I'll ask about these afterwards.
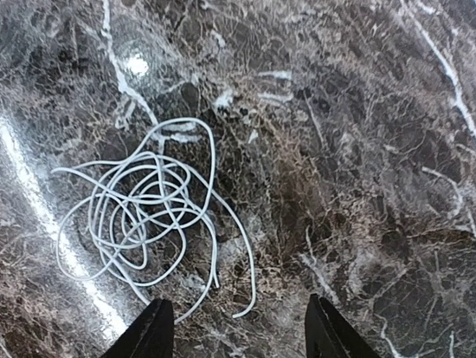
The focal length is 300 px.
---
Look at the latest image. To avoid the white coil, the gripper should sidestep right.
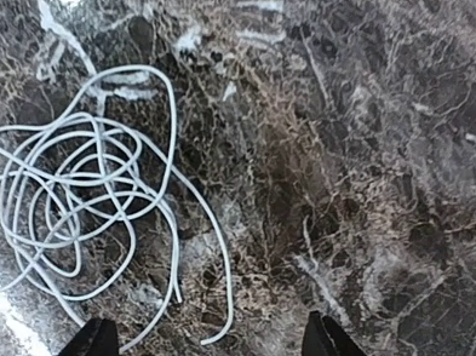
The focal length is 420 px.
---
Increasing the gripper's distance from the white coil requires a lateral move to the right.
